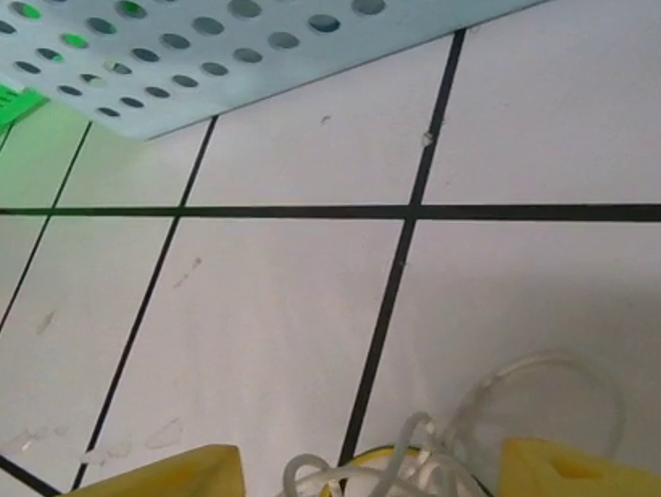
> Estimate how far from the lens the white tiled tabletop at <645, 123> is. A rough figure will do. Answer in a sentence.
It's roughly 13 cm from the lens.
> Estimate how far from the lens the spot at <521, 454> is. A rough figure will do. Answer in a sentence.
It's roughly 8 cm from the lens.
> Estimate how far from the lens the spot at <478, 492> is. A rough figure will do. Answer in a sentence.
It's roughly 12 cm from the lens.
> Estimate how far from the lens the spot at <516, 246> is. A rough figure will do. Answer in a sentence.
It's roughly 14 cm from the lens.
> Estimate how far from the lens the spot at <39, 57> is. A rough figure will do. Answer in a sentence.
It's roughly 21 cm from the lens.
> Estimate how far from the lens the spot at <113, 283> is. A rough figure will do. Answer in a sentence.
It's roughly 24 cm from the lens.
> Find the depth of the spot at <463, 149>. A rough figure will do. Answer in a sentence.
I'd estimate 16 cm.
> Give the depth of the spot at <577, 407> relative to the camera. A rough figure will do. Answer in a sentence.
I'd estimate 12 cm.
